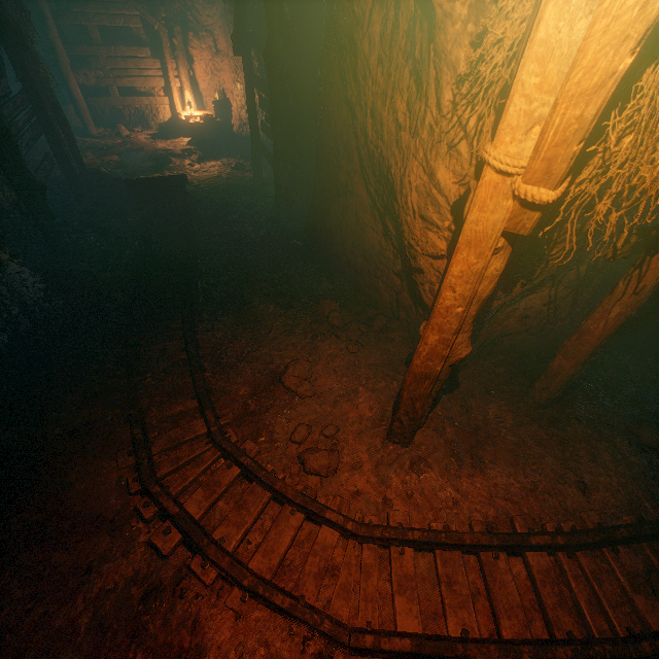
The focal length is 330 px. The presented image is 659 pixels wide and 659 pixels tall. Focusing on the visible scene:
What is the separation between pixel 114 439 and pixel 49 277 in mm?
3845

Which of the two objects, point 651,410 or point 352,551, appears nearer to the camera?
point 352,551

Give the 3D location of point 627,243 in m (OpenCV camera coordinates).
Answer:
(2.31, -0.67, 2.55)

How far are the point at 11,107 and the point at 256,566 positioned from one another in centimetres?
828

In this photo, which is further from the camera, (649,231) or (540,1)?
(649,231)

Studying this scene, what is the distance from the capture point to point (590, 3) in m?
1.24

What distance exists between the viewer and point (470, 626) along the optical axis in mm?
2566

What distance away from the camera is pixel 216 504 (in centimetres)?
325

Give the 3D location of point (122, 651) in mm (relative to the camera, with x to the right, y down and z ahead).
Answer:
(-1566, 2428, 2486)

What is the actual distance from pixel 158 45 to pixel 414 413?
1425 cm

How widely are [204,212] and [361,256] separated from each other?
14.2 ft

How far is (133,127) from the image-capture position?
12.1 metres

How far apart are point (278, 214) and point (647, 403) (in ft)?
22.4

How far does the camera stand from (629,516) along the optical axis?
3.21 m

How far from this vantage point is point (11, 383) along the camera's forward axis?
159 inches

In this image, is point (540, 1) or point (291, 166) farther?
point (291, 166)

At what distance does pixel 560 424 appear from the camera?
153 inches

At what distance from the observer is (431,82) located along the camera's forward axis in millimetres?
2672

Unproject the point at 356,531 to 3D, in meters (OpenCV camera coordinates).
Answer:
(0.24, 1.79, 2.91)

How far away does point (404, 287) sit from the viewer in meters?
4.77

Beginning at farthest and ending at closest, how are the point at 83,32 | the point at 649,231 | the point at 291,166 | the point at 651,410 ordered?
the point at 83,32, the point at 291,166, the point at 651,410, the point at 649,231

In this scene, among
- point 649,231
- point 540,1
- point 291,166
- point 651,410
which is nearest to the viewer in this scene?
point 540,1

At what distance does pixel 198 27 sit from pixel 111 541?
14730 millimetres
